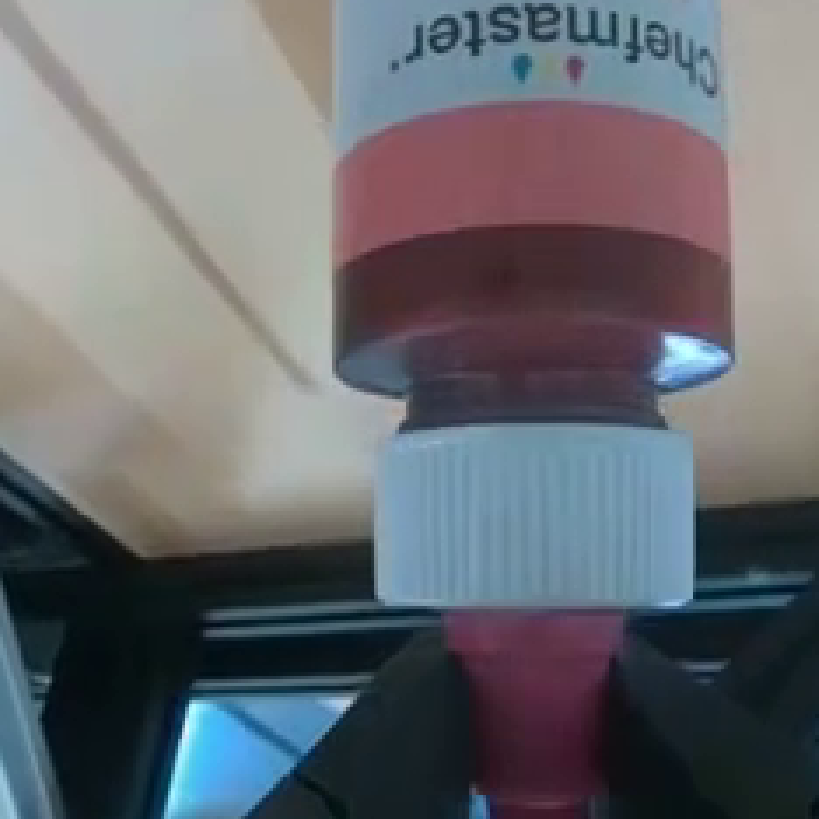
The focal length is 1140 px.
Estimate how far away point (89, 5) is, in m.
0.181
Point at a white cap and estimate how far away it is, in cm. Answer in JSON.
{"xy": [533, 512], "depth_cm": 8.9}
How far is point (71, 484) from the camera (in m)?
0.326
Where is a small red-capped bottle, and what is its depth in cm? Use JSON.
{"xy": [533, 208], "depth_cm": 8.6}
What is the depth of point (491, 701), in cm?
9.4
